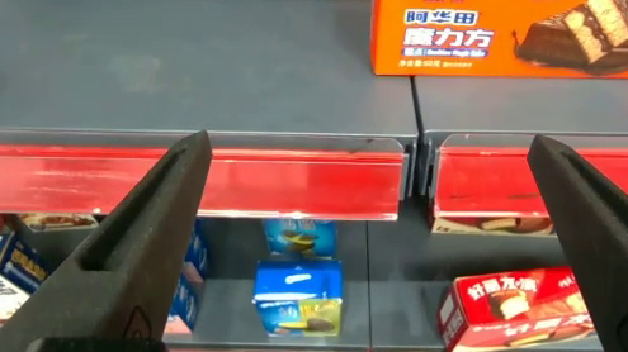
<question>Now find how far the red strip located at (294,172) is from the orange chocolate-wafer box located at (561,1). A rough figure will do.</question>
<answer>6 inches</answer>
<question>Could you estimate how far the spot at (216,282) is from the camera? A rough figure will do.</question>
<answer>23 inches</answer>
<question>Determine the distance from the spot at (66,304) to the spot at (246,248). A rough figure will do.</question>
<answer>21 inches</answer>
<question>Which has more distance from the camera: the orange chocolate-wafer box located at (561,1) or the spot at (246,248)?</question>
<answer>The spot at (246,248)</answer>
<question>If you measured straight from the spot at (471,300) to the spot at (580,224) with a ruler, what would you get? A rough figure will do.</question>
<answer>15 inches</answer>
<question>Pick the farther one: the spot at (286,181) or the spot at (66,304).</question>
<answer>The spot at (286,181)</answer>
